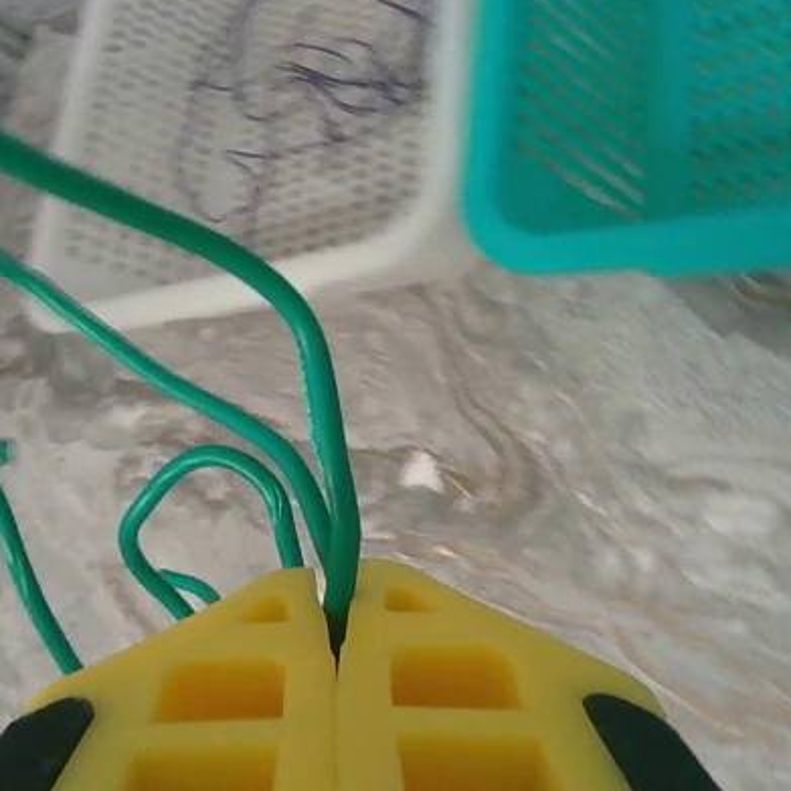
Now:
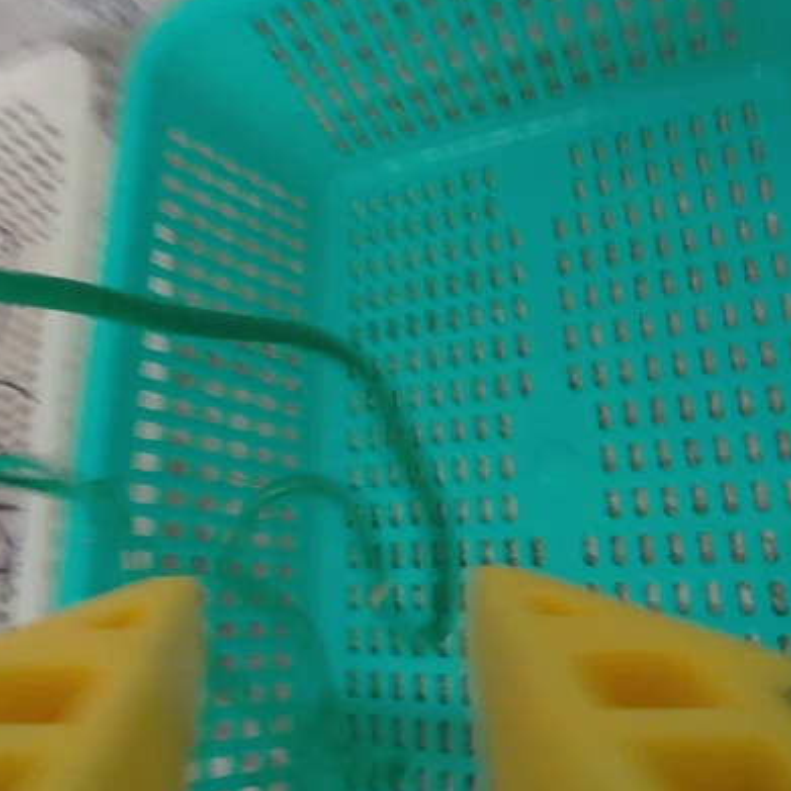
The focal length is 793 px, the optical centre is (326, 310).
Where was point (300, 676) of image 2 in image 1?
[650, 122]
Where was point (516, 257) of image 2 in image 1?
out of view
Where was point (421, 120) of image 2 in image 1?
out of view
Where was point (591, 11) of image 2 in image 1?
out of view
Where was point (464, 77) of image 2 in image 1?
out of view
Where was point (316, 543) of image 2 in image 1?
[663, 28]
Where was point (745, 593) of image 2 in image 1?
out of view
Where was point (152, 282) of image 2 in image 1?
out of view
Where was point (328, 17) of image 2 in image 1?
out of view
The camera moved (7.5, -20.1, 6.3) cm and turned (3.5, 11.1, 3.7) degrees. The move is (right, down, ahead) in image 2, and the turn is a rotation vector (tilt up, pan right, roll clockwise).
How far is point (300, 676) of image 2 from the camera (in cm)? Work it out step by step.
Match in image 1: (650, 122)
Lens distortion: small
With the camera's turn undone = (650, 122) rotated by (-3.5, -11.1, -3.7) degrees = (469, 167)
Parallax in y = 167 - 676 = -509 px
Pixels from centre = 167 - 310 = -143 px
Depth = (focal length * move down - pixels from centre * move ahead) / parallax = (793 * (-20.1) - (-143) * 6.3) / (-509) = (-15939.3 - (-900.9)) / (-509) = -15038.4 / (-509) = 29.5 cm
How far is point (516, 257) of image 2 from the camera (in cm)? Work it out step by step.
Match in image 1: out of view, so can't triangulate
Depth ≈ 31.4 cm
